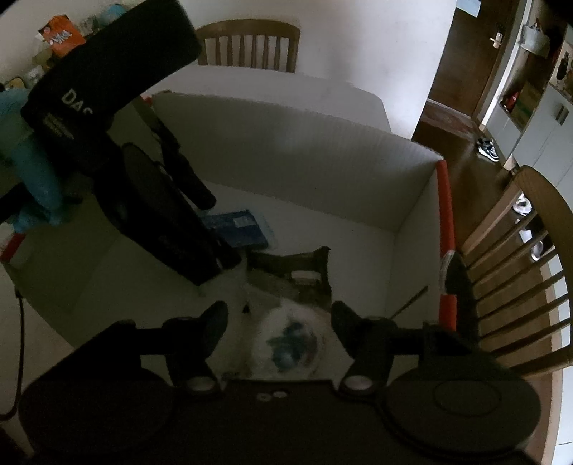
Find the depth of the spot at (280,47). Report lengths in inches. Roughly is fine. 34 inches.
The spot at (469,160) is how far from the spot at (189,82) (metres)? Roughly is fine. Around 2.01 metres, point to point.
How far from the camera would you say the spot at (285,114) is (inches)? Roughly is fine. I'd say 7 inches.
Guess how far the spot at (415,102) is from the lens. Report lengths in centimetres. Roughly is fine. Its depth is about 94 centimetres.
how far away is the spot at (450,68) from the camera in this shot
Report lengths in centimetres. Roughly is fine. Close to 165 centimetres.
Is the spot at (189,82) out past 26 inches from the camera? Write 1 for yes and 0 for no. 0
